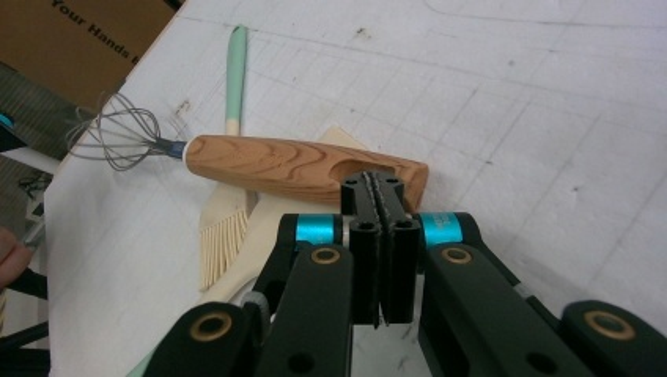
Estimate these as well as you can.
distance from camera to the mint handle at (235, 68)?
Answer: 229 millimetres
At what distance from the camera does the surface at (625, 186) appear?
Answer: 86 millimetres
If I'm looking through this camera, how far away is the surface at (466, 270)?
Answer: 61 millimetres
Could you estimate how far the surface at (584, 126) is from the camera?
Answer: 97 millimetres
